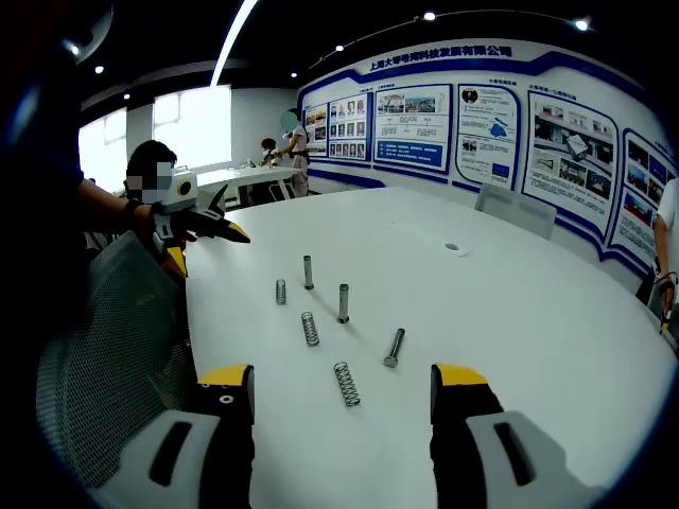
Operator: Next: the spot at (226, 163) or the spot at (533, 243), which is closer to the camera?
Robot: The spot at (533, 243).
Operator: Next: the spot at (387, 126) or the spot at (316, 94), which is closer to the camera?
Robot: The spot at (387, 126).
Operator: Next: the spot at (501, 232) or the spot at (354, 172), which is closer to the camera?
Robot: The spot at (501, 232).
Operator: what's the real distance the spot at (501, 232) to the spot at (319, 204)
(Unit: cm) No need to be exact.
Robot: Around 72 centimeters.
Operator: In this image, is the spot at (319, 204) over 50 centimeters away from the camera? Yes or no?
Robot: Yes.
